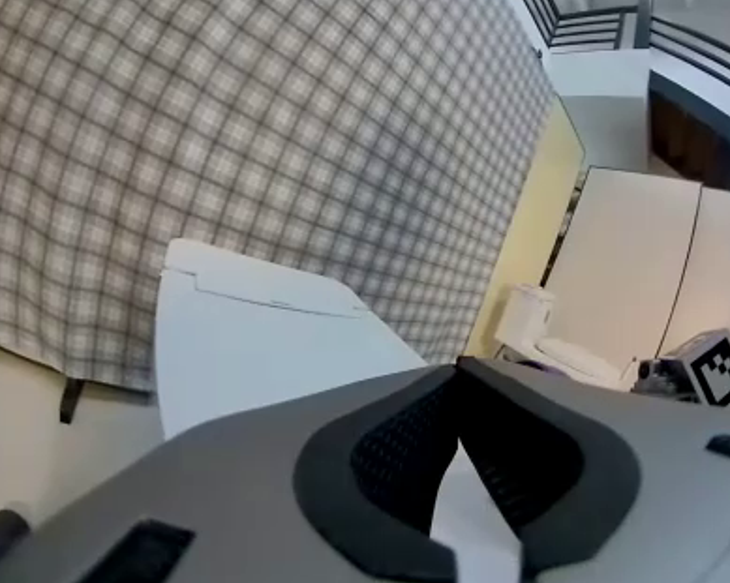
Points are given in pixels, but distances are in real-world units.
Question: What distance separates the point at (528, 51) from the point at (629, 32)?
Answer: About 2251 mm, straight-line.

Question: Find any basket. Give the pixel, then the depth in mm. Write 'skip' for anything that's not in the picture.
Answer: skip

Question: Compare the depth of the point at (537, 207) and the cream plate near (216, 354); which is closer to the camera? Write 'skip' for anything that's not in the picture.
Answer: skip

